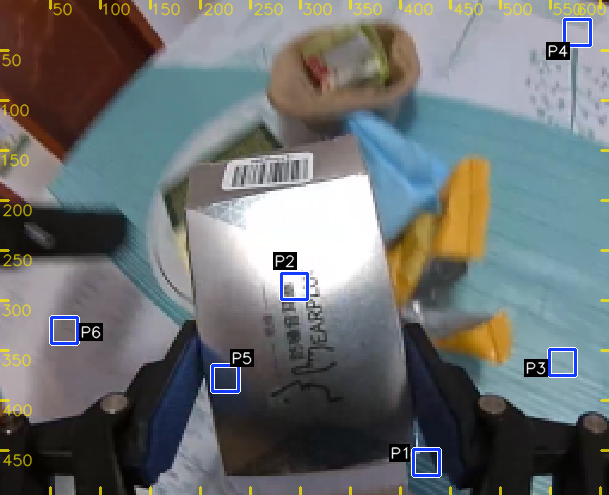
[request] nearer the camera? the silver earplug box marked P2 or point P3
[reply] The silver earplug box marked P2
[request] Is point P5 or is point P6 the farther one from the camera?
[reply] Point P6
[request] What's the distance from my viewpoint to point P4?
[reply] Roughly 22.1 cm
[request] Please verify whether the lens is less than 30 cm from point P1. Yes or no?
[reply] Yes
